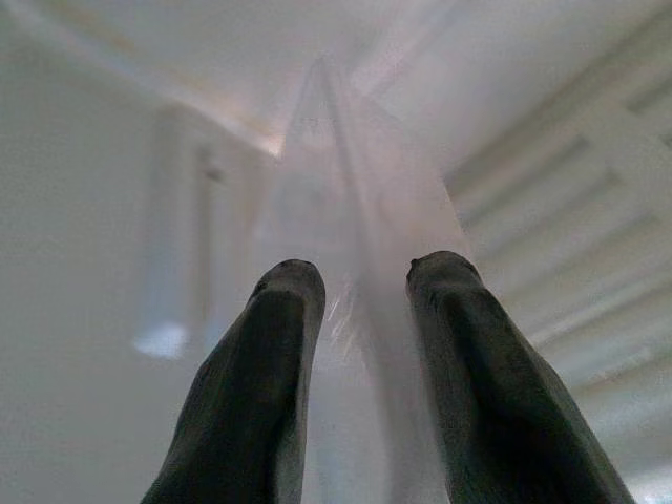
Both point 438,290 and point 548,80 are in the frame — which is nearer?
point 438,290

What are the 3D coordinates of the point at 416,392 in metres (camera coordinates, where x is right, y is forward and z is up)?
(0.016, 0.085, -0.029)

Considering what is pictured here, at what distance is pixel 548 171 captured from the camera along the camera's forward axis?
29.2 cm

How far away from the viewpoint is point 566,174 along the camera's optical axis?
0.282 meters

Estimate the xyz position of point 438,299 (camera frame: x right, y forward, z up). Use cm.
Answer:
(1.8, 7.5, -0.9)

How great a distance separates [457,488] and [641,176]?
0.259 metres

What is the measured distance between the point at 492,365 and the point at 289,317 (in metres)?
0.032

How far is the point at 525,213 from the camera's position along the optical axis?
0.971ft

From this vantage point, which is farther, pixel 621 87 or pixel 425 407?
pixel 621 87

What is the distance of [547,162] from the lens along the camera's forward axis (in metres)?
0.294

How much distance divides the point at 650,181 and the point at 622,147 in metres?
0.029

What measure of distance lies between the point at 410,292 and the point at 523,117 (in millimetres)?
266

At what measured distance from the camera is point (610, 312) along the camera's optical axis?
240mm

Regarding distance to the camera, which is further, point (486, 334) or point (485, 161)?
point (485, 161)

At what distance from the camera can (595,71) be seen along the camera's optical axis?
271 millimetres

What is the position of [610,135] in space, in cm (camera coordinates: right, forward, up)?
(17.5, 26.9, 7.1)

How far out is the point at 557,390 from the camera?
0.061 m

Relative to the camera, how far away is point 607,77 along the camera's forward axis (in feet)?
0.893

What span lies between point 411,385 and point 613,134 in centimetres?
26.0

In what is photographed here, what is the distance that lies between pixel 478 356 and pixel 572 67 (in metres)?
0.280

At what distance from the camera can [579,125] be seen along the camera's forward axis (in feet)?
0.934
